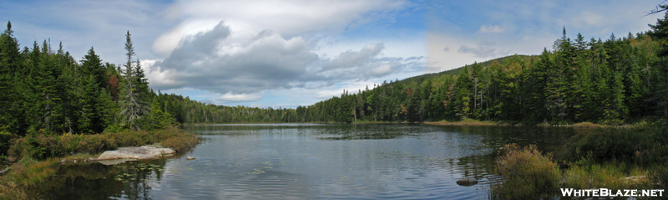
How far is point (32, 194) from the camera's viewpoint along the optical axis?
11945 mm

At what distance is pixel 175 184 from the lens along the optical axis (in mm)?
15094

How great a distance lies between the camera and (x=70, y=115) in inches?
1544

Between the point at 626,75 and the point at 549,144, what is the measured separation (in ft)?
154

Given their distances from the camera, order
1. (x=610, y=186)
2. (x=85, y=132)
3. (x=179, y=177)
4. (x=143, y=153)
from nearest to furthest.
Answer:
(x=610, y=186), (x=179, y=177), (x=143, y=153), (x=85, y=132)

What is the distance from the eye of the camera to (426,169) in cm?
1831

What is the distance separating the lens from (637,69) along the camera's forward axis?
58375mm

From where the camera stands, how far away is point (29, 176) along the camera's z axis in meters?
14.7

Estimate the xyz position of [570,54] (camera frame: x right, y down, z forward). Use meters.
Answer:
(56.91, -10.84, 73.56)

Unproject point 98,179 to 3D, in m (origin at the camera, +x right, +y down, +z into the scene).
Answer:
(-12.53, 4.23, 16.31)

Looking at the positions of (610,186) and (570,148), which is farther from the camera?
(570,148)

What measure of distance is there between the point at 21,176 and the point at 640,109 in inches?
3154

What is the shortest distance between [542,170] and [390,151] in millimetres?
17857

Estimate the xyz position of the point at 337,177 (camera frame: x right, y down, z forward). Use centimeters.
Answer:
(20, 416, 1638)

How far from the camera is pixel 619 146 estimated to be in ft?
51.3

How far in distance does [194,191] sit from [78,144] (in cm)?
1876

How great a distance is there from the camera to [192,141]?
129 ft

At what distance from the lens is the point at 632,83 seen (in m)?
56.7

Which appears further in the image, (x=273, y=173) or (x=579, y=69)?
(x=579, y=69)

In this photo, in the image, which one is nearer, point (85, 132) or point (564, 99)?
point (85, 132)

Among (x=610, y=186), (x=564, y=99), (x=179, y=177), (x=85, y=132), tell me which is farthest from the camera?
(x=564, y=99)

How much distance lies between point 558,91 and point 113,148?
78035mm

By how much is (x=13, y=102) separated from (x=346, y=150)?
39.6 meters
